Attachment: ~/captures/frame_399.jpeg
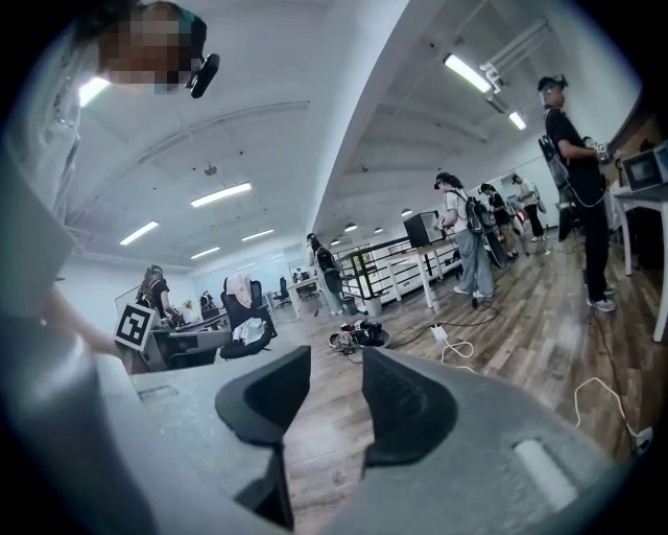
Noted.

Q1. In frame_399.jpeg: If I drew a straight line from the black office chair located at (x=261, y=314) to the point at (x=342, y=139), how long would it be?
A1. 7 ft

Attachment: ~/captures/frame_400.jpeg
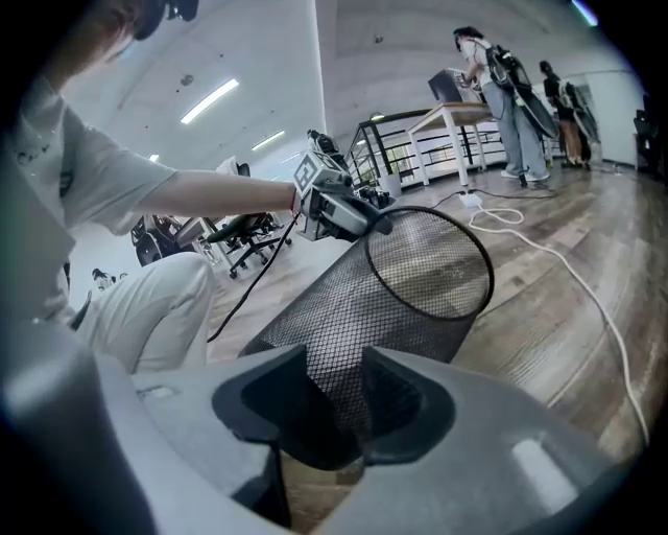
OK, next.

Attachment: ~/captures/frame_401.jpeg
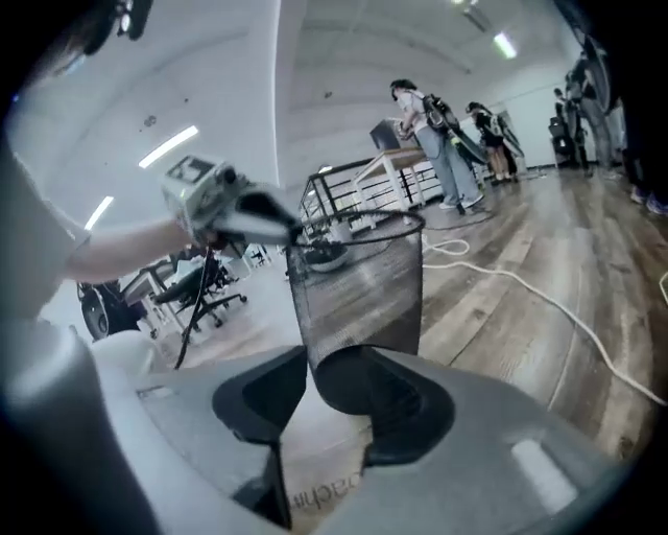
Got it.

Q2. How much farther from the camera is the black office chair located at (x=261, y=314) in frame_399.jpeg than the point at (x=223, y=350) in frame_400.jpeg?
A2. 4 ft

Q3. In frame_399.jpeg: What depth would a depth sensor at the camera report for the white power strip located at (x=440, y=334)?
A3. 4 ft

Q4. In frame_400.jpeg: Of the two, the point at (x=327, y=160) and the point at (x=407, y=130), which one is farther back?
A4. the point at (x=407, y=130)

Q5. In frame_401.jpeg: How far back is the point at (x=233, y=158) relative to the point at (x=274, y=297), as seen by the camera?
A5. 9 ft

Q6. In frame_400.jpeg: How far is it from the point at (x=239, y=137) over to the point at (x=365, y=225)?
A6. 23 ft

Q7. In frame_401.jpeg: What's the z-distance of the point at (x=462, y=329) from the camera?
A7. 1 ft

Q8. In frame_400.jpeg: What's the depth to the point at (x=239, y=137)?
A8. 13 ft

